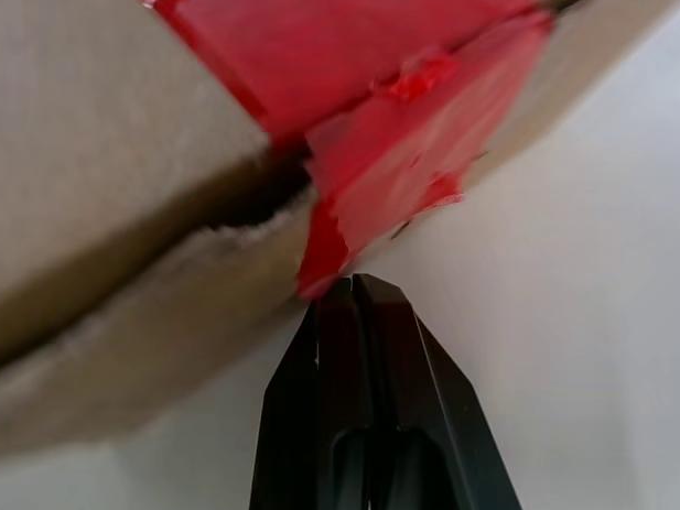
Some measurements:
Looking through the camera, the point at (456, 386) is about 6 cm away.
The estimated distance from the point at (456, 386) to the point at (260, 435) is 3 cm.
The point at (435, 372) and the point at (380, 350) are 1 cm apart.
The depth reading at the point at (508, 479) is 6 cm.
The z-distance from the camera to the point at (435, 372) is 7 cm.
